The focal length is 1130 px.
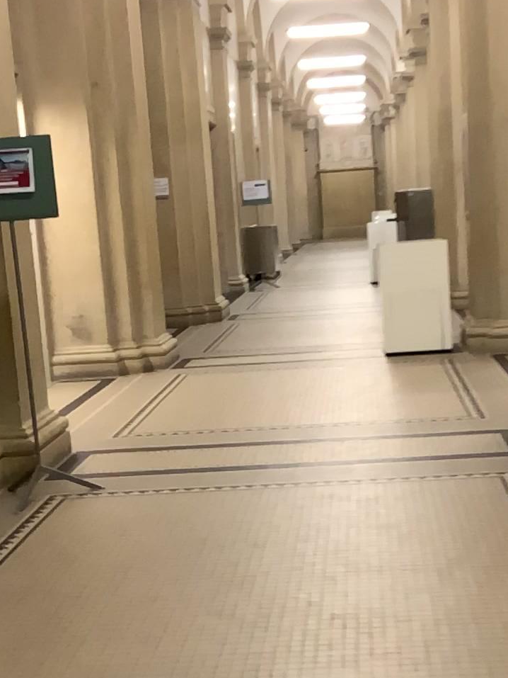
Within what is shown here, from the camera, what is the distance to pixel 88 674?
11.5 feet

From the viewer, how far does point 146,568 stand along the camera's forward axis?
14.7 feet

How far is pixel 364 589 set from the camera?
4059mm

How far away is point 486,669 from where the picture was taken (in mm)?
3316
